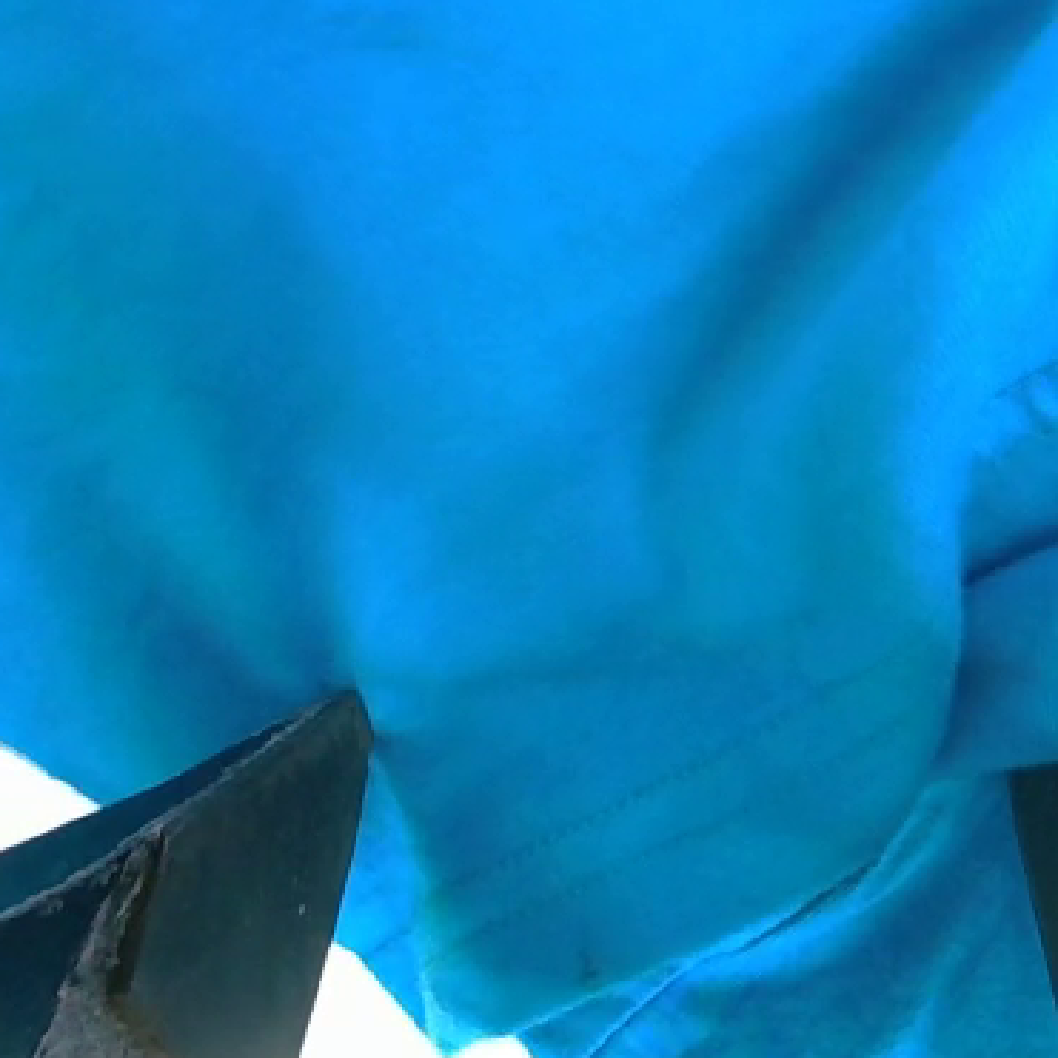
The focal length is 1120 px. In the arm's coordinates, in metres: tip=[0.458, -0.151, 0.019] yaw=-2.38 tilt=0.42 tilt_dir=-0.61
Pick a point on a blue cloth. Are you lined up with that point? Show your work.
Blue cloth: pixel (799, 357)
Where the gripper would land: (679, 714)
Offset right in the image ≈ 0.014 m
Offset up in the image ≈ 0.051 m
Image right, in the arm's axes = (cos(yaw), sin(yaw)) = (cos(-2.38), sin(-2.38)) = (-0.724, -0.690)
Image up, in the arm's axes = (-sin(yaw), cos(yaw)) = (0.690, -0.724)
Move = offset right · image right + offset up · image up = 0.014 · (-0.724, -0.690) + 0.051 · (0.690, -0.724) = (0.025, -0.047) m
Target = tip + move = (0.458, -0.151) + (0.025, -0.047) = (0.483, -0.198) m
Distance to move = √(0.025² + (-0.047)²) = 0.053 m
Lined up (within 0.02 m)? 0.053 ≥ 0.02, so no
